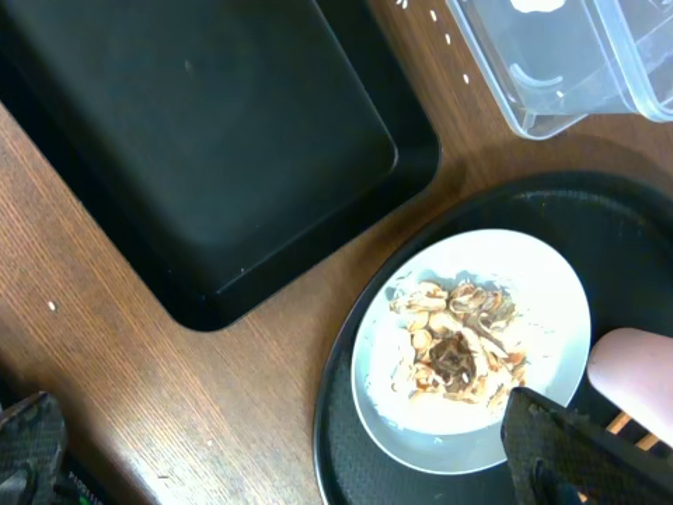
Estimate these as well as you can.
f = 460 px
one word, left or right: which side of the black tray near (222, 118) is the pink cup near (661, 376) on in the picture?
Right
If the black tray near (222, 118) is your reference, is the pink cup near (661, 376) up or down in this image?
Down
